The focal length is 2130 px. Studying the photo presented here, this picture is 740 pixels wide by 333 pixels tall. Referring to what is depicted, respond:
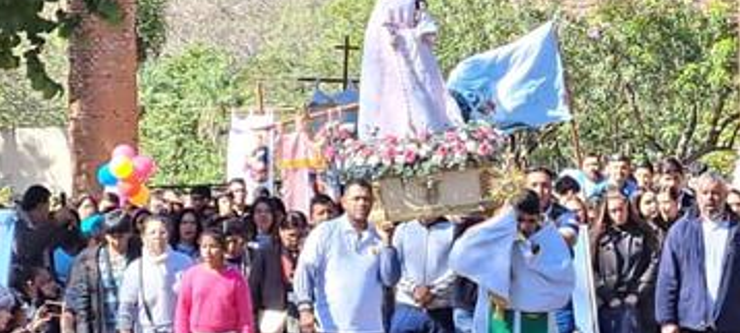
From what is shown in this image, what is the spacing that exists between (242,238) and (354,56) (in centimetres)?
4026

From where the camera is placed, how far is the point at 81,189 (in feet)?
102

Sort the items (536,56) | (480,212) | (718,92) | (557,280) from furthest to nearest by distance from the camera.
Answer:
1. (718,92)
2. (536,56)
3. (480,212)
4. (557,280)

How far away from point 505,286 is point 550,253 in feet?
1.22

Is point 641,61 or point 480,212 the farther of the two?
point 641,61

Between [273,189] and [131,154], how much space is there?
2.17m

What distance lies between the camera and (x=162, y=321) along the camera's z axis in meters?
14.7

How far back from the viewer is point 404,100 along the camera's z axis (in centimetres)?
1469

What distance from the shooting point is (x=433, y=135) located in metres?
14.2

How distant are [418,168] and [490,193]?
55cm

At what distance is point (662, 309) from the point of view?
43.8 ft

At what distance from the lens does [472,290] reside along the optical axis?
1345cm

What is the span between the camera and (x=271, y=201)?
1573 cm

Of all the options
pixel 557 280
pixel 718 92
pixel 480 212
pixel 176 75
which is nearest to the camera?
pixel 557 280

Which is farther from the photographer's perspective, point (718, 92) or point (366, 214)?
point (718, 92)

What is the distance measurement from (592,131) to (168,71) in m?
14.9

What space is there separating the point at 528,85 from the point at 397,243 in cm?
339

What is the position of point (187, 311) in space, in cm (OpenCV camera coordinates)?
(-122, 97, 1446)

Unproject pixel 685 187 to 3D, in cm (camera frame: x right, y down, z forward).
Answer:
(236, 16, 1590)

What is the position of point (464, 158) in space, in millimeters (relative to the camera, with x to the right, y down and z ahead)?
(619, -54, 14055)

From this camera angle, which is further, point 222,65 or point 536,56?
point 222,65

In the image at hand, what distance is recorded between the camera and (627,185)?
54.5 feet

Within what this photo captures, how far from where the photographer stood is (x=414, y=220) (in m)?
14.3
